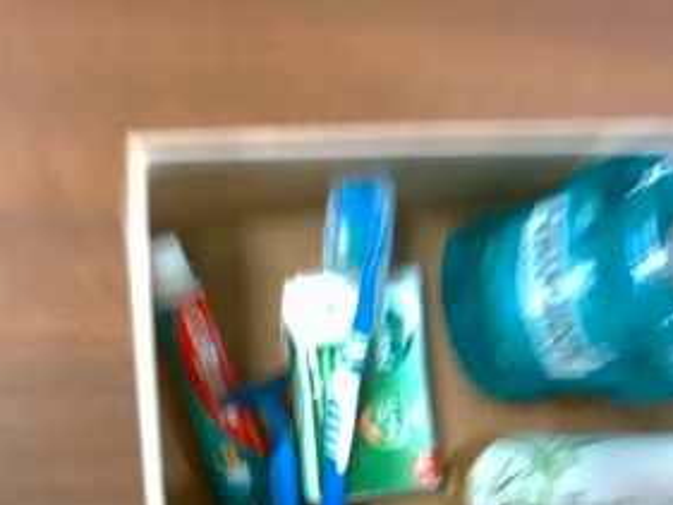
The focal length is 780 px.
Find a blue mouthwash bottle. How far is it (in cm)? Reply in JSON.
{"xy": [609, 286], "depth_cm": 23.4}
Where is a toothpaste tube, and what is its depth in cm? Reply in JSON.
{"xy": [231, 441], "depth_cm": 30.8}
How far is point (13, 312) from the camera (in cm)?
31.4
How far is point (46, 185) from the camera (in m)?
0.32
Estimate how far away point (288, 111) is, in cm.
34.6
